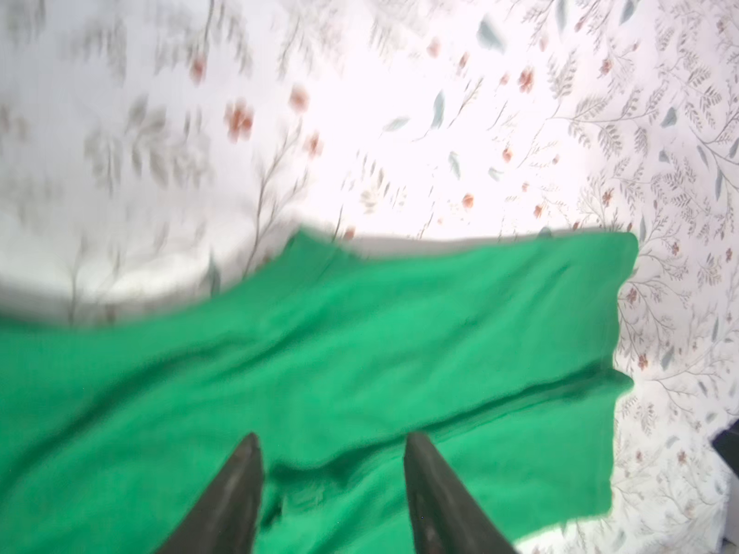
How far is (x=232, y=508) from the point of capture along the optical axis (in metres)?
0.066

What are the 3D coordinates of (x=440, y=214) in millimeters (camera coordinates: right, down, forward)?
(52, -44, 241)

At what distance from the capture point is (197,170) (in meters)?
0.164

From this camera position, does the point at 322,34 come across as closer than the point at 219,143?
No

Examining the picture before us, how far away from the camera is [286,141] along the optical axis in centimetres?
18.5

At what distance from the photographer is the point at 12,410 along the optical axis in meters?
0.133

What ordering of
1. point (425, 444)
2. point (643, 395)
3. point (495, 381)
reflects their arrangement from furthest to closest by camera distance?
point (643, 395), point (495, 381), point (425, 444)

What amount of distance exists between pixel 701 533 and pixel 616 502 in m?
0.217

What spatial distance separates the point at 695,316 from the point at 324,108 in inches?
19.87

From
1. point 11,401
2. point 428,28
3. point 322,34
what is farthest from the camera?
point 428,28

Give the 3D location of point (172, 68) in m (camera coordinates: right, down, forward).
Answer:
(-0.105, -0.104, 0.155)

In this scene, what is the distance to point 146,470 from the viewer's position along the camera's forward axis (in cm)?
16.3

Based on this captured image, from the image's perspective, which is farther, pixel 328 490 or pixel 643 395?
pixel 643 395

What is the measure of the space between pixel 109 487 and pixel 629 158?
0.494 metres

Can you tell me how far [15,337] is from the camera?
0.425 ft

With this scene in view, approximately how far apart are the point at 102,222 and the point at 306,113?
126 mm

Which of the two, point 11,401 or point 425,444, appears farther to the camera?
point 11,401

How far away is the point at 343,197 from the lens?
205 mm

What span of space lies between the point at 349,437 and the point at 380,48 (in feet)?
0.817

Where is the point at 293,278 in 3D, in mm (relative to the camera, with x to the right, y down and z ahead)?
(-48, 1, 186)

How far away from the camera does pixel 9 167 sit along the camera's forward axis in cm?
12.8

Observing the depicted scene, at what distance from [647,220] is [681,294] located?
0.112m

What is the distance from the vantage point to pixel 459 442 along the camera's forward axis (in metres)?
0.261
